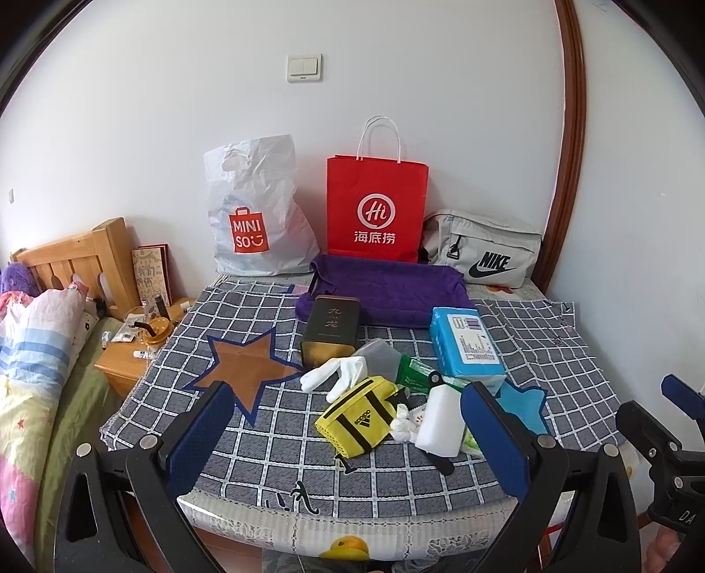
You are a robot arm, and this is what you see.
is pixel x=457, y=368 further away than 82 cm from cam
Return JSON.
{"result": false}
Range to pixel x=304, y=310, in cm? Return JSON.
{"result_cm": 49.1}
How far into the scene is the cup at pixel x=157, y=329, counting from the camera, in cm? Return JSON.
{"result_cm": 50.1}
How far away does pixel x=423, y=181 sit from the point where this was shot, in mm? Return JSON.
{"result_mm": 547}
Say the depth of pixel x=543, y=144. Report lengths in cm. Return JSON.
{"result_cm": 55.6}
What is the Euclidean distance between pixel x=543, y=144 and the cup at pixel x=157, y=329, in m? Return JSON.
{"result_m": 1.169}
